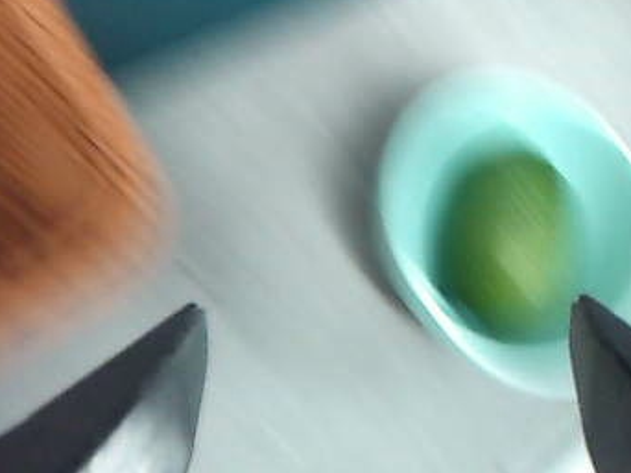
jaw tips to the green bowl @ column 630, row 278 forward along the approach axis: 195 millimetres.
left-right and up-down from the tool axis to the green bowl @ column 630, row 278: 97 millimetres to the right, 109 millimetres down.
